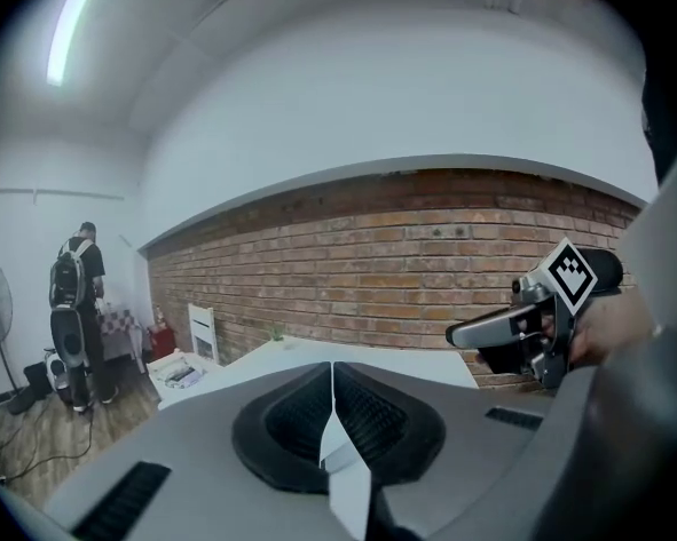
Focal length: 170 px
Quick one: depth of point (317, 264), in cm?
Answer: About 72.7 cm.
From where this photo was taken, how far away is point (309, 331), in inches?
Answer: About 29.7 in.
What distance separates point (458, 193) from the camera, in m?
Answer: About 0.536 m.
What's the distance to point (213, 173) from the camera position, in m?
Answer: About 0.748 m.
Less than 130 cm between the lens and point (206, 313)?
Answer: Yes.
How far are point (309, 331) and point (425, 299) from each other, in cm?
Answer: About 51.1 cm.
